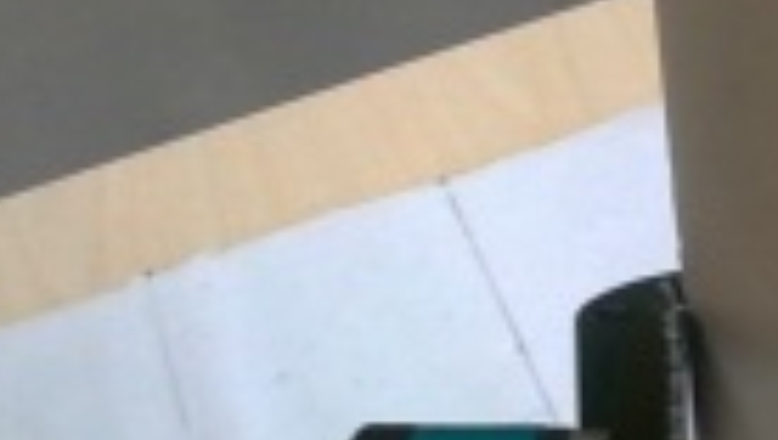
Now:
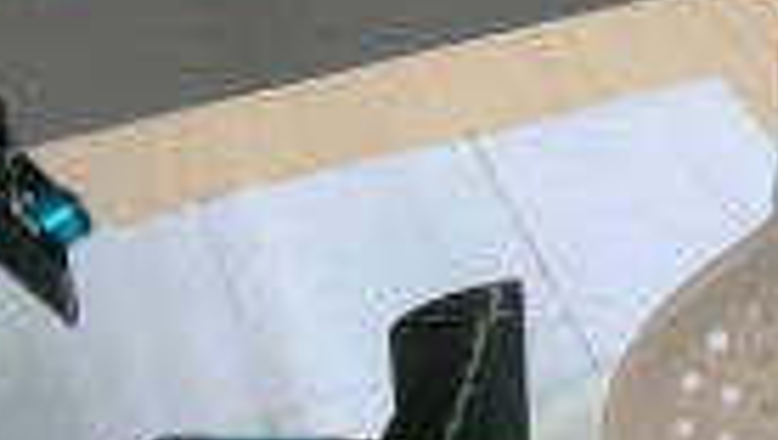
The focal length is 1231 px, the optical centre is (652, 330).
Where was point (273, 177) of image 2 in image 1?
[230, 235]
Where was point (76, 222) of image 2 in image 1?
out of view
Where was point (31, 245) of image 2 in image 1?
out of view
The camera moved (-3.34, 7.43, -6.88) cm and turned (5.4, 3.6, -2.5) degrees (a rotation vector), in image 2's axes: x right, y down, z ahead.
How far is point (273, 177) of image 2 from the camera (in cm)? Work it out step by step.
Same point in image 1: (230, 235)
Lens distortion: small
Corrected for the turn = (230, 235) rotated by (-5.4, -3.6, 2.5) degrees = (145, 330)
Disparity in y = 330 − 177 = 153 px
Pixels from centre = 330 − 330 = 0 px
Depth = (focal length × move down − pixels from centre × move ahead) / disparity = (1231 × 7.43 − 0 × (-6.88)) / 153 = (9146.33 − 0) / 153 = 9146.33 / 153 = 59.8 cm
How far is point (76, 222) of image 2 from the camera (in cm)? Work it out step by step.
Same point in image 1: out of view, so can't triangulate
Estimated depth ≈ 33.2 cm
